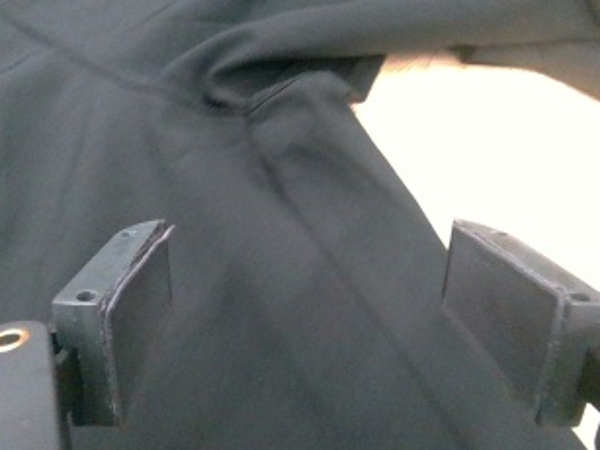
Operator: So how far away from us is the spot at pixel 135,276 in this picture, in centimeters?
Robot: approx. 7.3 centimeters
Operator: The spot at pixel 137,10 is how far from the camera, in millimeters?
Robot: approx. 184 millimeters
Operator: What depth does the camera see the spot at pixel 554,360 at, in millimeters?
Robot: approx. 75 millimeters
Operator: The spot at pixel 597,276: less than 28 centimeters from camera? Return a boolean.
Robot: true
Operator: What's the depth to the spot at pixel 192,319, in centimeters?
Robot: approx. 11.8 centimeters
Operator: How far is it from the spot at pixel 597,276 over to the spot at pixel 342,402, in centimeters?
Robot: approx. 9.4 centimeters
